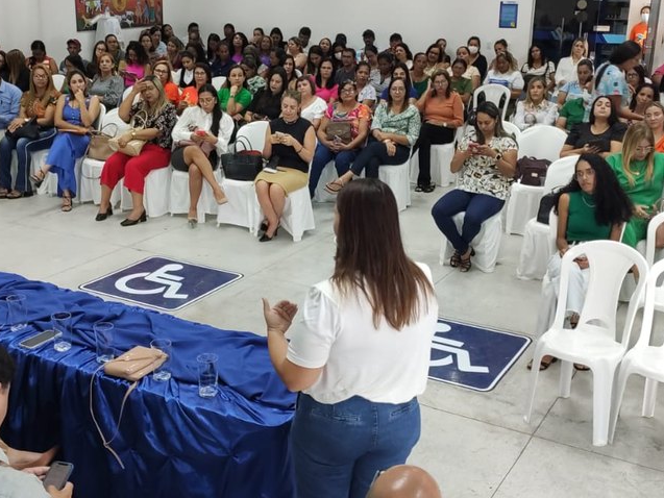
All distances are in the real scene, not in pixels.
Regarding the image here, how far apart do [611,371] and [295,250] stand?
321cm

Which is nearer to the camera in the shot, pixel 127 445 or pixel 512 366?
pixel 127 445

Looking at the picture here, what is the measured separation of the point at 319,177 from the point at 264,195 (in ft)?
3.89

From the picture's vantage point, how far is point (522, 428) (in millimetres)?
3999

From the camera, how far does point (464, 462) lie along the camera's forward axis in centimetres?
369

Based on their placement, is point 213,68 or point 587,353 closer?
point 587,353

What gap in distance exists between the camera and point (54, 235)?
6.72m

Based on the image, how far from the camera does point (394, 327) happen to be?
87.7 inches

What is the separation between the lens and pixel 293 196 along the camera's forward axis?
672 cm

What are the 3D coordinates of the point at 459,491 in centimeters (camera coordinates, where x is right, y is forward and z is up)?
(53, 347, -101)

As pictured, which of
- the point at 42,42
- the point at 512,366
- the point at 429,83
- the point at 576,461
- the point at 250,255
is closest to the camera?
the point at 576,461

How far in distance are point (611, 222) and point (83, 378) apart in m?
3.19

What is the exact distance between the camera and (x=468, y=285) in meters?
5.88

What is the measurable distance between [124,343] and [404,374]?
1.23 metres

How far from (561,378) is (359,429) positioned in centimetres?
228

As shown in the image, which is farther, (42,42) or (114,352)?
(42,42)

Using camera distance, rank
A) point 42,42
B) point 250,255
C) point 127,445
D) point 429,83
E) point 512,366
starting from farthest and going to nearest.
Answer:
point 42,42 → point 429,83 → point 250,255 → point 512,366 → point 127,445

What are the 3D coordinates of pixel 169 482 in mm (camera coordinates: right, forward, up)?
(-555, 2805, -796)

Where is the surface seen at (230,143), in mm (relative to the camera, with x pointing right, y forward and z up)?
(-929, 7470, 971)

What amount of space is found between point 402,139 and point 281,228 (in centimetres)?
136

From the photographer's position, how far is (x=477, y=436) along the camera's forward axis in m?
3.91

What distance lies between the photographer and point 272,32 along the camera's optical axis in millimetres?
13044

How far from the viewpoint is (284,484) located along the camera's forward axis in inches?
105
